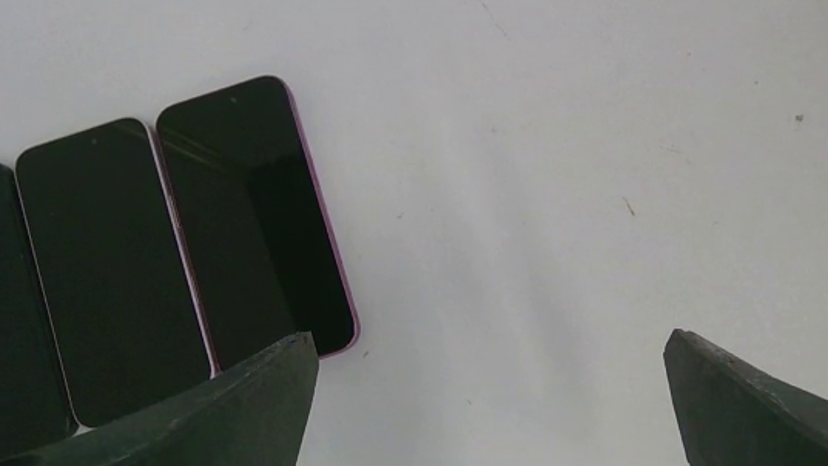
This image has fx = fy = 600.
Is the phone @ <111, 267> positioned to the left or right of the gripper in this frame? left
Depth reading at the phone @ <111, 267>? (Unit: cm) 30.2
